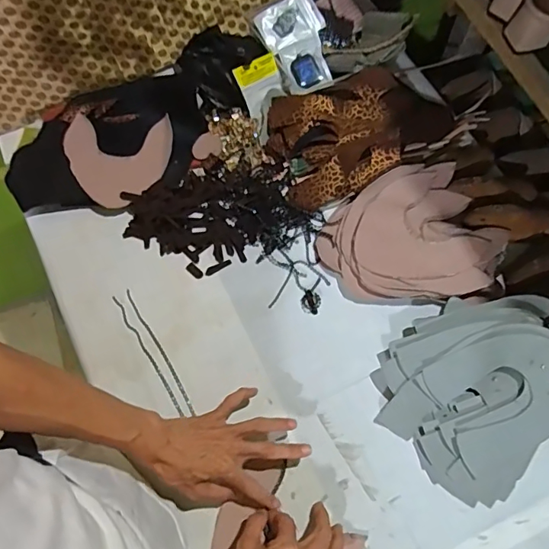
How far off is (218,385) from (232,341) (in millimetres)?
64

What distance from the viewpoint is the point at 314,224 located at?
2.427 ft

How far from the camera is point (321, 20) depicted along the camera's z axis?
2.692 ft

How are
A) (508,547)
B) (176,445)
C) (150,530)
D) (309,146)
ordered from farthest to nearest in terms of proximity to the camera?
(309,146)
(508,547)
(176,445)
(150,530)

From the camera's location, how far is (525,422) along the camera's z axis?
563mm

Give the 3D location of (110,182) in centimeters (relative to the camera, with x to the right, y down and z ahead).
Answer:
(-24.9, -13.9, 73.3)

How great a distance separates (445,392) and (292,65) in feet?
1.805

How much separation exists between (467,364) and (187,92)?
58.1cm

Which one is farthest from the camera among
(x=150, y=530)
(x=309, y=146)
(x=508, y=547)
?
(x=309, y=146)

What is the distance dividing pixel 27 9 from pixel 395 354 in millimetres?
758

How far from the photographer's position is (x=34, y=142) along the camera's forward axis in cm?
76.3

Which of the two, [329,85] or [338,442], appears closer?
[338,442]

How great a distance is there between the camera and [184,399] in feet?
2.087

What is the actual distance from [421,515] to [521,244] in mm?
402

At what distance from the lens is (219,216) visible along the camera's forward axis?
74.1cm

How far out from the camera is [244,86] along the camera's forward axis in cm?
75.3

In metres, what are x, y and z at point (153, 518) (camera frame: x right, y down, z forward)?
(-0.126, 0.254, 0.492)

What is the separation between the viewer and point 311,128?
72.6cm

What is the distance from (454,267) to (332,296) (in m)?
0.171

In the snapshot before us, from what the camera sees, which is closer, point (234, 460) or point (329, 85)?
point (234, 460)

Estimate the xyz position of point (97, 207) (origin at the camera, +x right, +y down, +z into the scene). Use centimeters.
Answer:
(-27.3, -10.4, 74.5)

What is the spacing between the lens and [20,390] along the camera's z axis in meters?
0.377
